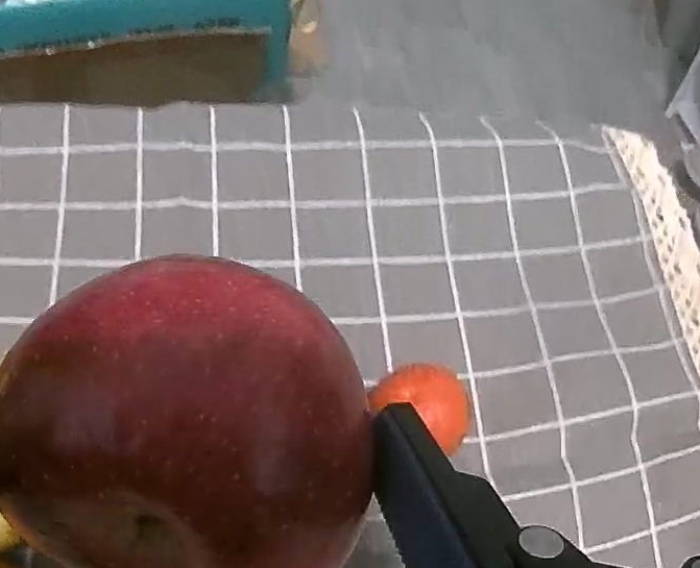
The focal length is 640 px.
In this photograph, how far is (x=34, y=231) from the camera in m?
0.297

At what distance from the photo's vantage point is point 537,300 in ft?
1.093

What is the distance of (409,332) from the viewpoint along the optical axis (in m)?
0.316

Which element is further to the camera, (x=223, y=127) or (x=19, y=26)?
(x=19, y=26)

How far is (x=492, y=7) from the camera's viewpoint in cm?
117.9

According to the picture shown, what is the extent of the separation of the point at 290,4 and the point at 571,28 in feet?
3.005

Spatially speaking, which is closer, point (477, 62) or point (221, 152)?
point (221, 152)

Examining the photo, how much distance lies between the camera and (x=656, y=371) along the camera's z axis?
1.010 feet

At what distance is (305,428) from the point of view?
94 millimetres

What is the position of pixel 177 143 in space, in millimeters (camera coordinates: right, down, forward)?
(-89, -74, 324)

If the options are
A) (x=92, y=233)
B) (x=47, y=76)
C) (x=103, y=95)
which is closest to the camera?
(x=92, y=233)

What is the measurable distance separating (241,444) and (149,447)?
1.3 centimetres

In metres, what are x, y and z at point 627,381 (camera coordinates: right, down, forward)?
(0.144, 0.050, 0.304)

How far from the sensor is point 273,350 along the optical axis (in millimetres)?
96

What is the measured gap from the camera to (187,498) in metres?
0.085

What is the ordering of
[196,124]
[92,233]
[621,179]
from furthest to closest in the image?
1. [621,179]
2. [196,124]
3. [92,233]

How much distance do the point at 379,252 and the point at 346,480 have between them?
0.238 metres

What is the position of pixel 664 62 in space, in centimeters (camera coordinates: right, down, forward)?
(71.3, -45.1, 122.9)

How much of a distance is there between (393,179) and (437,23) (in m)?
0.872

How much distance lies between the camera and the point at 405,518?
9.8cm

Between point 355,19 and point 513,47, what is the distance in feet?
0.995

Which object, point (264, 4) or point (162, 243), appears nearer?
point (162, 243)
